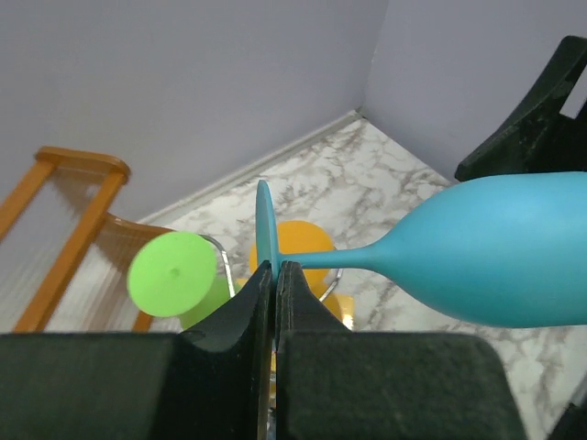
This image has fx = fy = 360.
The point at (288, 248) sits 0.319 m from the camera.
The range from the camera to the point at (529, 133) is 0.260 m.
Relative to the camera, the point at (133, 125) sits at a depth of 0.578 m.
